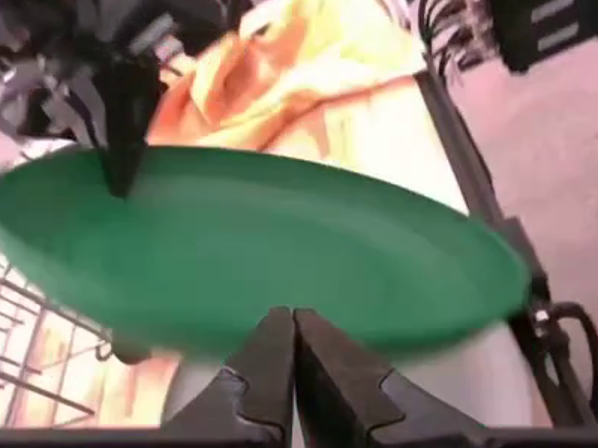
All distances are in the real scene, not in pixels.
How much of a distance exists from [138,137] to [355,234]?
154 millimetres

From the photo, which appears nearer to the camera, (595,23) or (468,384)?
(468,384)

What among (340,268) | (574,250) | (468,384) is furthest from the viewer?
(574,250)

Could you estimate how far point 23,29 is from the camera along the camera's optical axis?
0.857 ft

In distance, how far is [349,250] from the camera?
0.933ft

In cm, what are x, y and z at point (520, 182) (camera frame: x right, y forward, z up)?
(58.2, 135.4, 10.9)

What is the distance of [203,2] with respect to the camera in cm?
27.8

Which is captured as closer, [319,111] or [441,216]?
[441,216]

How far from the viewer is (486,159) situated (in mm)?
1442

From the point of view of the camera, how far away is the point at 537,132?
141.9 centimetres

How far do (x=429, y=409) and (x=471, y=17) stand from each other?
681 mm

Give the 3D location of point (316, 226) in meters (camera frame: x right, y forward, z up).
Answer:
(0.010, 0.305, -0.002)

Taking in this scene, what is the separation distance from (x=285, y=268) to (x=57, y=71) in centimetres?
19.2

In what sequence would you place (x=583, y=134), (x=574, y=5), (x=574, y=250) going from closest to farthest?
(x=574, y=5)
(x=574, y=250)
(x=583, y=134)

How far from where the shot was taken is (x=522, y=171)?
136.9 centimetres

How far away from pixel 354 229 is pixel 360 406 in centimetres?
24.0

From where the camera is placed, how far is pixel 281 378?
7.0 cm

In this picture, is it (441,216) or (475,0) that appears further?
(475,0)

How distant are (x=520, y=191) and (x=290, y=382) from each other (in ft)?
4.576

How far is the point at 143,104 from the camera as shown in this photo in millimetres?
310

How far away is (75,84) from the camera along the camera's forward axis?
29.7cm

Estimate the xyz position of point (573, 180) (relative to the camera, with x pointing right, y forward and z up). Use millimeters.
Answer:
(679, 1286, 107)

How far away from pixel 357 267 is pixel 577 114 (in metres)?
1.368
